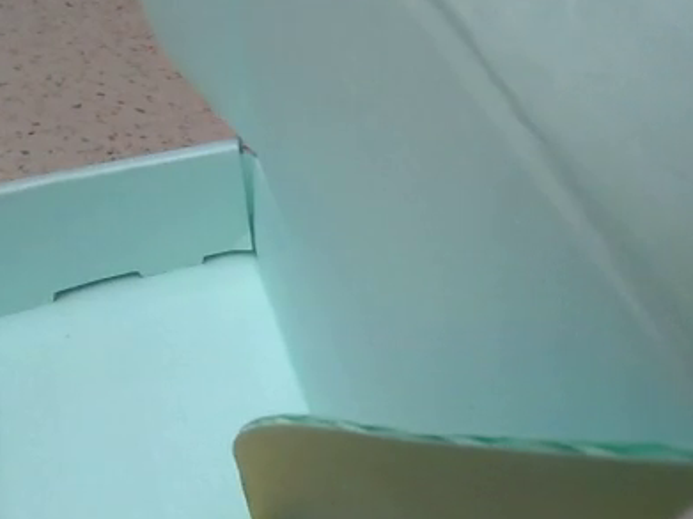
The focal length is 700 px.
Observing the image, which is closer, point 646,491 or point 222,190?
point 646,491

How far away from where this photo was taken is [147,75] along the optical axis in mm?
351

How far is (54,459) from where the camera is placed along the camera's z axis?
0.194m

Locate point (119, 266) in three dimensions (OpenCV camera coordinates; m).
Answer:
(-0.072, 0.003, 0.225)

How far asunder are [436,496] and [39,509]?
156 millimetres

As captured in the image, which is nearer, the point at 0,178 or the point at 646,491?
the point at 646,491

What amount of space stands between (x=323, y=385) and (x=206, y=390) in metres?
0.039

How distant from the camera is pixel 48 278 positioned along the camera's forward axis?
0.216m

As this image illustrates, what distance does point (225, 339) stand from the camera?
226 mm

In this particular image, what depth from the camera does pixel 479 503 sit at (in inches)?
2.39

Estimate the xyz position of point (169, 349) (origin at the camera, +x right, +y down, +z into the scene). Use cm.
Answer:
(-5.6, 2.9, 22.1)

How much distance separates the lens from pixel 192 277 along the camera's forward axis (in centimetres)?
23.7

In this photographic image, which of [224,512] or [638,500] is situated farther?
[224,512]

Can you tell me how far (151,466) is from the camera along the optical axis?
198mm

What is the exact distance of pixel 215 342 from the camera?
224 millimetres

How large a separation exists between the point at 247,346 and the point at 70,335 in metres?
0.054
